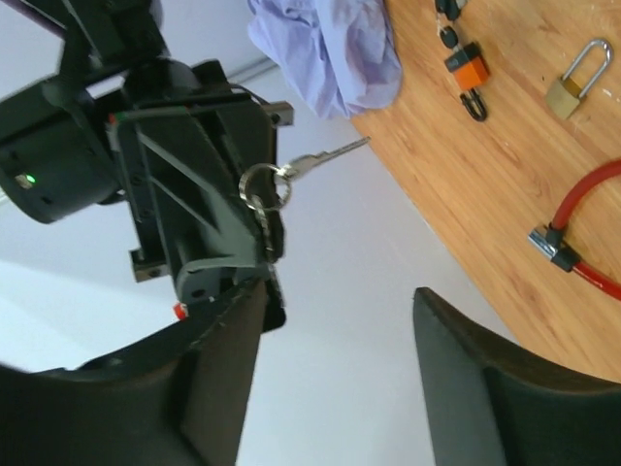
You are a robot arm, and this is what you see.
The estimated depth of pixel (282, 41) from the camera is 27.9 inches.
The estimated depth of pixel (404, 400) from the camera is 27.6 inches.
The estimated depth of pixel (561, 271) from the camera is 19.3 inches.
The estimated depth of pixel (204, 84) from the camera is 9.9 inches.
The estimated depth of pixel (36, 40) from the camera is 29.1 inches.
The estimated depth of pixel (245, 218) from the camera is 5.0 inches.
